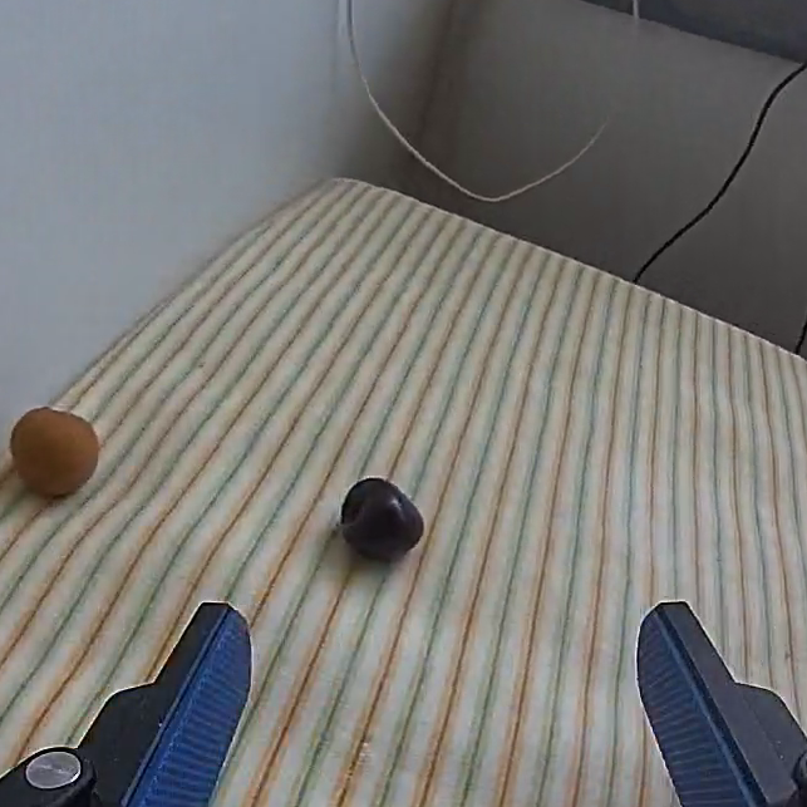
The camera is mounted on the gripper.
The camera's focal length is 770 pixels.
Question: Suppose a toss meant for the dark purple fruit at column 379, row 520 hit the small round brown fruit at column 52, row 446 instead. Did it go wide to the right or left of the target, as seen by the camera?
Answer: Left.

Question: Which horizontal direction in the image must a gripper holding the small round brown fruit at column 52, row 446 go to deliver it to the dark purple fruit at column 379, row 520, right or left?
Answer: Right.

